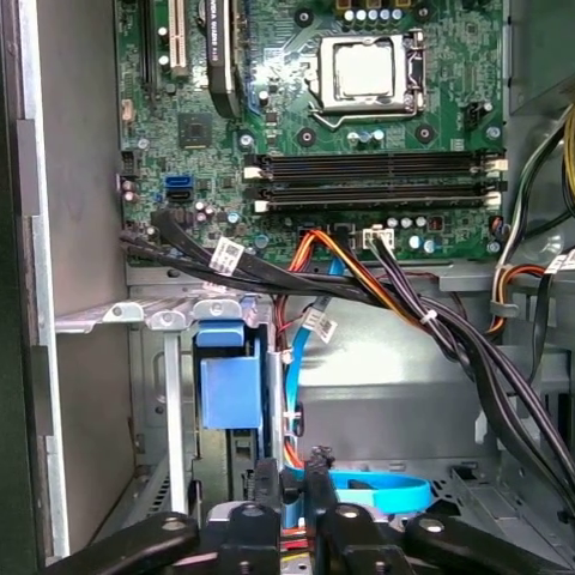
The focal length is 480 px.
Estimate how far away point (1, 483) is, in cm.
15.9
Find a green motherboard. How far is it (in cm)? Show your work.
Position in the image: (433, 152)
Endpoints: (121, 131), (501, 131)
Apparent size = 501 - 121 = 380 px
True size ≈ 24.3 cm
Distance = focal length * true size / apparent size = 480 * 24.3 / 380 = 30.7 cm
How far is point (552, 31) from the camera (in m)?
0.259
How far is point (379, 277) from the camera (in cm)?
30.1
